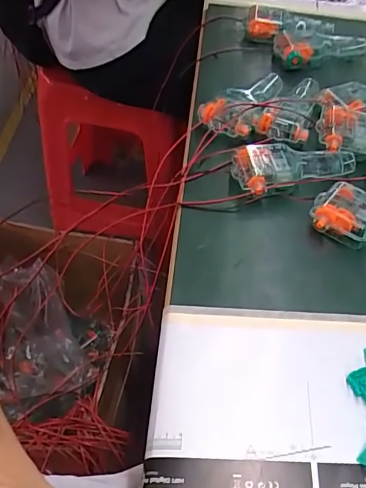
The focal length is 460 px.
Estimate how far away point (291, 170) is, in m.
0.45
